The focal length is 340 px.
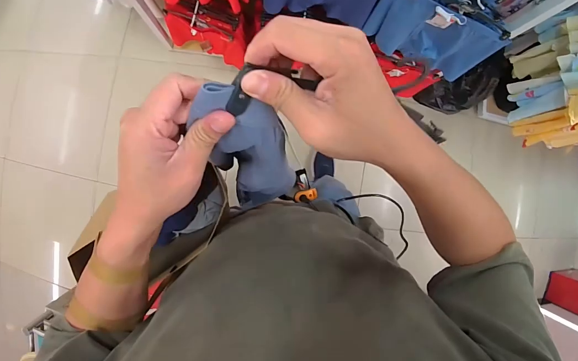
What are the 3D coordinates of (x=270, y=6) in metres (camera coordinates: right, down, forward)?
(-0.042, -0.500, 0.885)

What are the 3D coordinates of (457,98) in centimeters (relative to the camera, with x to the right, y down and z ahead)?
(79.0, -34.8, 139.7)

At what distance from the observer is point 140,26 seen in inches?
53.35

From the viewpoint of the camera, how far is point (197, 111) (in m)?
0.231

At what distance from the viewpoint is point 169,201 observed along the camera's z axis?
240mm

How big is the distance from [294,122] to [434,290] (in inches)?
9.10

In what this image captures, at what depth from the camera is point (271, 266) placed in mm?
315

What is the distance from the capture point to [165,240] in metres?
0.667

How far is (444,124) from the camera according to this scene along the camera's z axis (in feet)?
5.085

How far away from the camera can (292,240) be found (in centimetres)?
35.7

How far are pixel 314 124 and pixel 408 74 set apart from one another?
1.037 meters

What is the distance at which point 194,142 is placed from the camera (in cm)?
24.0

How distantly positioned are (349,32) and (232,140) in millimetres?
125

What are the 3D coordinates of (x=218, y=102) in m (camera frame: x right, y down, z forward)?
(-0.049, -0.055, 0.229)

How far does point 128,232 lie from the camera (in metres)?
0.245
